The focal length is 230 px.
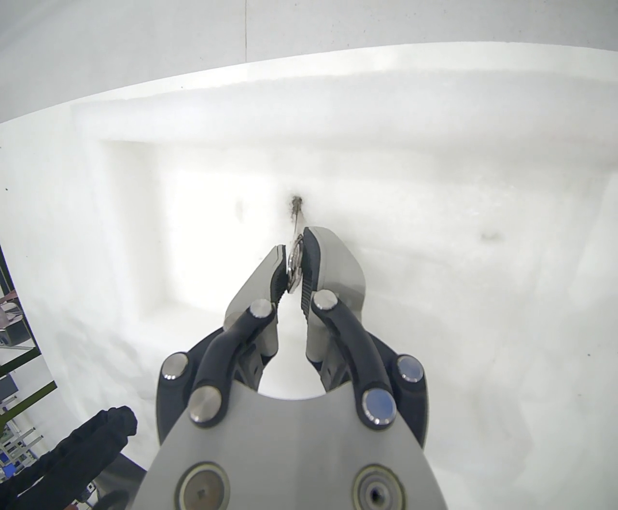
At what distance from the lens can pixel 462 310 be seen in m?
0.115

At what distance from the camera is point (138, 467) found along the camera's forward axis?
56.5 cm

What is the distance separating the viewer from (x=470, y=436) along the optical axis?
14.6cm

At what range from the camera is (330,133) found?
11.5 centimetres

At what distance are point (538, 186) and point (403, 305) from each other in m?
0.083

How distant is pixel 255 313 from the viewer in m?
0.085

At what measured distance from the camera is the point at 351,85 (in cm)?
10.5

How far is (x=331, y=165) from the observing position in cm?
12.3

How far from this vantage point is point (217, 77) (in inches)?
5.03

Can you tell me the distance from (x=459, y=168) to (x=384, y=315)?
8.4cm

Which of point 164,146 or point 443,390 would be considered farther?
point 164,146

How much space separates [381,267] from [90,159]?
0.831ft

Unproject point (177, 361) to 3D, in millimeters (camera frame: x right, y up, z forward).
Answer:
(-39, -37, 71)

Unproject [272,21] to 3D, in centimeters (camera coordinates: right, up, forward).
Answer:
(-8.1, 62.9, 60.5)

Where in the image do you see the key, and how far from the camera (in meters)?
(293,263), 0.114 meters

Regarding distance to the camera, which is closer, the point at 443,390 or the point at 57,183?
the point at 443,390

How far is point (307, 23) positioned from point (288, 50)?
0.081 m

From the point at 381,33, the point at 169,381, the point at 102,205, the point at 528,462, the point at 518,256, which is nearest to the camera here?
the point at 169,381
